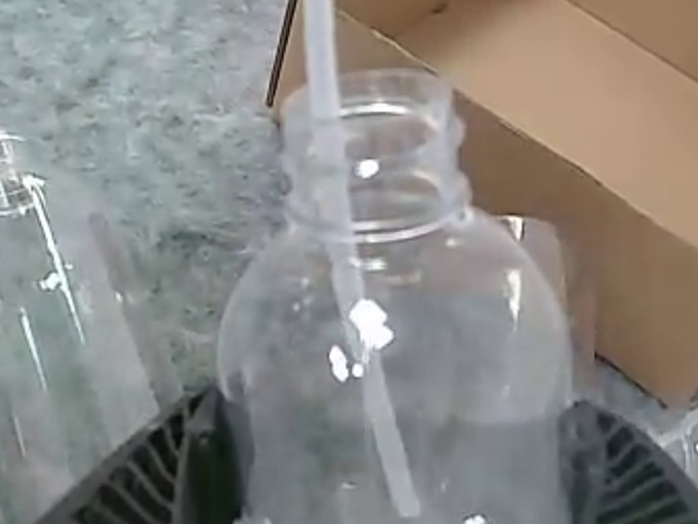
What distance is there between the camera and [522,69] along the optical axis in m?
0.332

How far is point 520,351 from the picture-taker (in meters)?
0.117

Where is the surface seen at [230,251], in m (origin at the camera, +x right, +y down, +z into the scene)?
(-0.031, -0.003, 0.248)

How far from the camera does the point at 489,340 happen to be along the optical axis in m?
0.116

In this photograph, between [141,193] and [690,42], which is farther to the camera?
[690,42]

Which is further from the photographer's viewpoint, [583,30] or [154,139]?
[583,30]

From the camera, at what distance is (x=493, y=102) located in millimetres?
317

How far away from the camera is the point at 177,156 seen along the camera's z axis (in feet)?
0.869

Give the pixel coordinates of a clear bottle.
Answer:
(394,313)

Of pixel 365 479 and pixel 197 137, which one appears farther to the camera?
pixel 197 137

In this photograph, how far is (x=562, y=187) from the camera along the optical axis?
0.753 ft

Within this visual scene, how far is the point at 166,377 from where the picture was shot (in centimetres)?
22.1

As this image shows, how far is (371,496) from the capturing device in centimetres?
11.8

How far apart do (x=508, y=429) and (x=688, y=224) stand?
20.9 cm

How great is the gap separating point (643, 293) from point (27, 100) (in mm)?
175

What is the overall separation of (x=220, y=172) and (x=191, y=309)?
48 mm

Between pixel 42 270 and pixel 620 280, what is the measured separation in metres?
0.143

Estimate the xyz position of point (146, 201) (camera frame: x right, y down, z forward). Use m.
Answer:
(-0.054, -0.016, 0.252)
